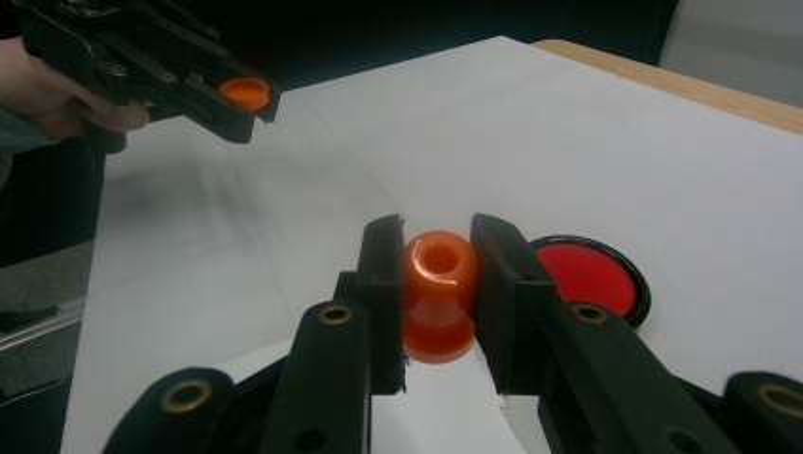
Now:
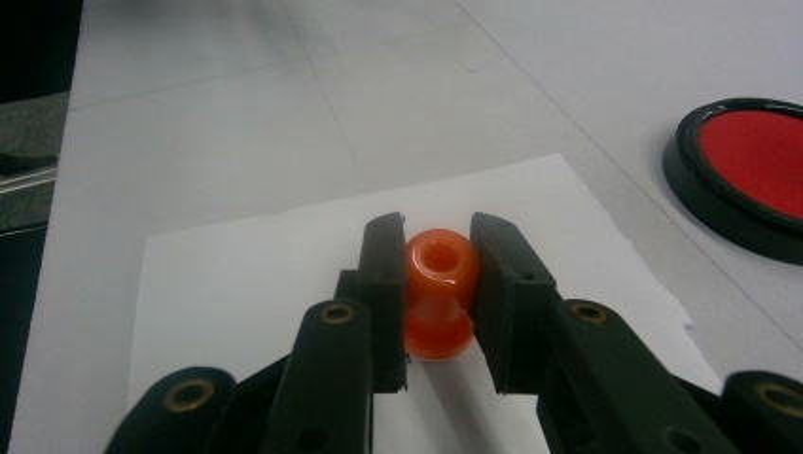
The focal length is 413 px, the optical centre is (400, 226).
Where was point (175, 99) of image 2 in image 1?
[163, 278]
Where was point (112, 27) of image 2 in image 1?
[119, 225]
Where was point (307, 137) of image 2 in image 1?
[258, 297]
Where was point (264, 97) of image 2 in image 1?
[228, 269]
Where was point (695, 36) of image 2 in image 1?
[541, 182]
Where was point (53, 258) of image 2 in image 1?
[73, 414]
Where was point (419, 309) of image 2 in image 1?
on the gripper
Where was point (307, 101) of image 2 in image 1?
[259, 269]
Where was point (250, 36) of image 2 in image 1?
[220, 221]
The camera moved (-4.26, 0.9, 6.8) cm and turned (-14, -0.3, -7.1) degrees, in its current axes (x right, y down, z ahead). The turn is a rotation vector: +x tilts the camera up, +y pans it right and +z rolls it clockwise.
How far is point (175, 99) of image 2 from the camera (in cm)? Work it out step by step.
Match in image 1: (163, 278)
Lens distortion: small
With the camera's turn undone = (163, 278) rotated by (14, 0.3, 7.1) degrees = (166, 147)
Shift in y = 147 - 99 = 48 px
Pixels from centre = 147 - 226 = -79 px
Depth = (focal length * move down - pixels from centre * move ahead) / shift = (413 * 0.9 - (-79) * 6.8) / 48 = (371.7 - (-537.2)) / 48 = 908.9 / 48 = 18.9 cm
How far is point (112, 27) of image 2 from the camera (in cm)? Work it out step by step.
Match in image 1: (119, 225)
Lens distortion: small
With the camera's turn undone = (119, 225) rotated by (14, 0.3, 7.1) degrees = (119, 86)
Shift in y = 86 - 27 = 59 px
Pixels from centre = 86 - 226 = -140 px
Depth = (focal length * move down - pixels from centre * move ahead) / shift = (413 * 0.9 - (-140) * 6.8) / 59 = (371.7 - (-952)) / 59 = 1323.7 / 59 = 22.4 cm
